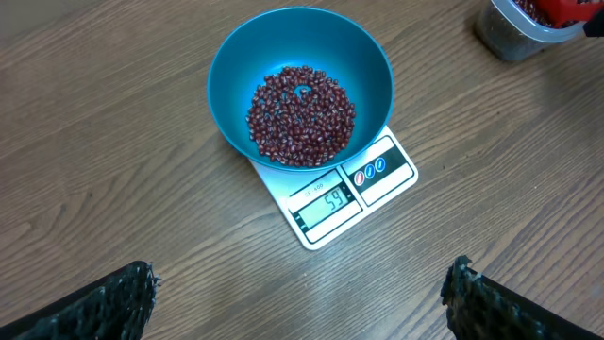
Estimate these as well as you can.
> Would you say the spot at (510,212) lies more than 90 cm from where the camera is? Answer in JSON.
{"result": false}
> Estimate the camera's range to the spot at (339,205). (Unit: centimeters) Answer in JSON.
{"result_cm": 33}
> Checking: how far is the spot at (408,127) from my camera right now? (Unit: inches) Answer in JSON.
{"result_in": 15}
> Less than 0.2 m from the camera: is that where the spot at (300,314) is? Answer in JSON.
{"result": false}
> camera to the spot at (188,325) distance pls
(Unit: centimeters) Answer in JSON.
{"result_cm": 31}
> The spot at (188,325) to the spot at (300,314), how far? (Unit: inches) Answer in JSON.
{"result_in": 5}
